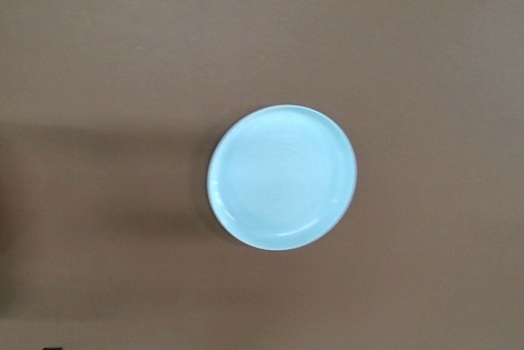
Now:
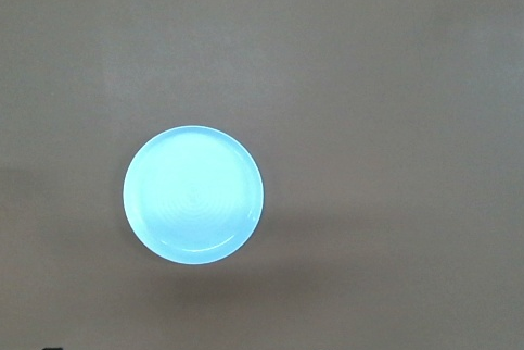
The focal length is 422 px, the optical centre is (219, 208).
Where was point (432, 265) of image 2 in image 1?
[491, 265]
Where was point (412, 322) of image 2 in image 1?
[460, 315]
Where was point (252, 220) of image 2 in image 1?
[335, 209]
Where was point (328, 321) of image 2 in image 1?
[384, 309]
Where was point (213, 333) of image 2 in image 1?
[273, 314]
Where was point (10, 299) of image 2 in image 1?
[66, 270]
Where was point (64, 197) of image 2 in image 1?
[139, 167]
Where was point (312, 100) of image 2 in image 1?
[420, 90]
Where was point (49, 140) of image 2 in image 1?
[129, 102]
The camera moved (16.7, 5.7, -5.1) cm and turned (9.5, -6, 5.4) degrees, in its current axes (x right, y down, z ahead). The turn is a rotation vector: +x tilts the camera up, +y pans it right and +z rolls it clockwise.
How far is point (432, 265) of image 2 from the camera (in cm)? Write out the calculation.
In image 1: (491, 265)
Lens distortion: small
Without the rotation = (491, 265) rotated by (-9.5, 6, -5.4) degrees = (578, 315)
Parallax in x = 578 - 432 = 146 px
Pixels from centre = 578 - 219 = 359 px
Depth = (focal length * move right - pixels from centre * move ahead) / parallax = (422 * 16.7 - 359 * (-5.1)) / 146 = (7047.4 - (-1830.9)) / 146 = 8878.3 / 146 = 60.8 cm
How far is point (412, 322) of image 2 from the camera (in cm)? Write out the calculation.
In image 1: (460, 315)
Lens distortion: small
Without the rotation = (460, 315) rotated by (-9.5, 6, -5.4) degrees = (553, 375)
Parallax in x = 553 - 412 = 141 px
Pixels from centre = 553 - 219 = 334 px
Depth = (focal length * move right - pixels from centre * move ahead) / parallax = (422 * 16.7 - 334 * (-5.1)) / 141 = (7047.4 - (-1703.4)) / 141 = 8750.8 / 141 = 62.1 cm
